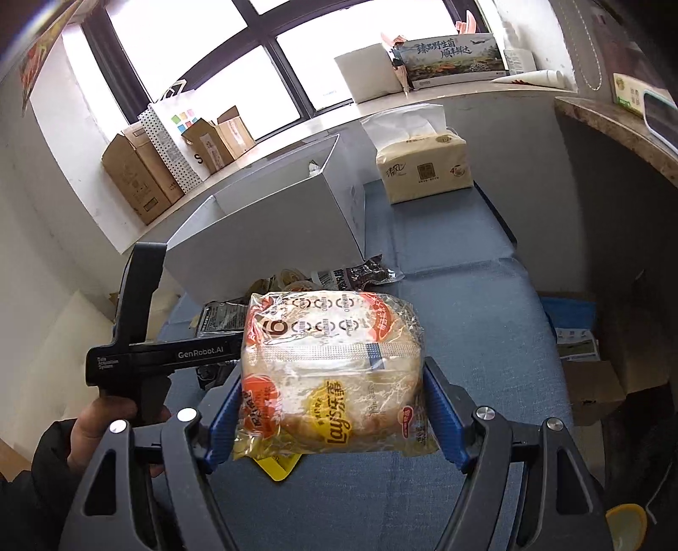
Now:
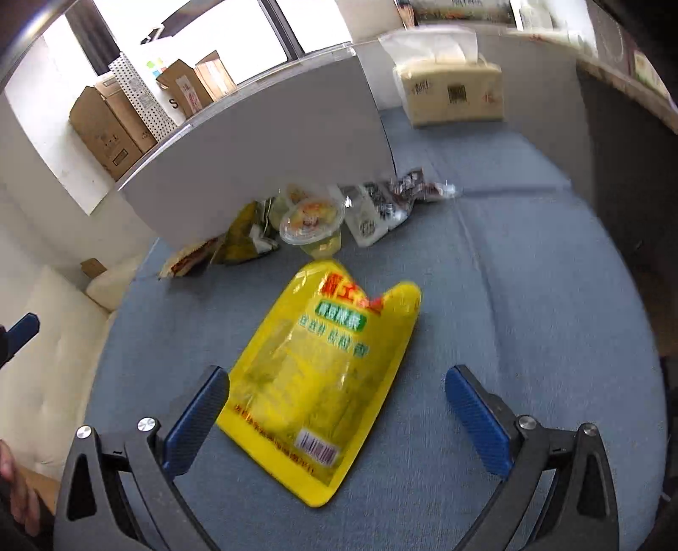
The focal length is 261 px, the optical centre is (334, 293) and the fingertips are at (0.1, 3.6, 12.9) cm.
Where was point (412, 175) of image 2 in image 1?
[371, 261]
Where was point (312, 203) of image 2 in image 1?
[297, 286]
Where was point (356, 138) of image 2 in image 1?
[329, 237]
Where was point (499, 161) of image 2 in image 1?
[452, 239]
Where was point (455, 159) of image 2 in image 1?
[413, 241]
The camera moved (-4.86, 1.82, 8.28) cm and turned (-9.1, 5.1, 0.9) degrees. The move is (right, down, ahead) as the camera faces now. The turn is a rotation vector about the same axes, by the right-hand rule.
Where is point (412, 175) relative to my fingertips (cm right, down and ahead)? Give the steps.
Same point in image 1: (371, 261)
Lens distortion: too large to triangulate
Depth ~ 19.1 cm
Right of the camera ~ 6.5 cm
Down from the camera ~ -9.6 cm
Offset = (right, down, depth) - fingertips = (6.5, -9.6, 19.1) - (0.1, 3.6, 12.9) = (6.4, -13.2, 6.2) cm
Between the fingers? no
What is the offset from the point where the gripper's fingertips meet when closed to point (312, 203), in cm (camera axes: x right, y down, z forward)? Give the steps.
Same point in image 1: (297, 286)
Lens distortion: too large to triangulate
Depth ~ 17.7 cm
Right of the camera ~ -1.6 cm
Down from the camera ~ -6.4 cm
Offset = (right, down, depth) - fingertips = (-1.6, -6.4, 17.7) - (0.1, 3.6, 12.9) = (-1.7, -10.0, 4.8) cm
Between the fingers? no
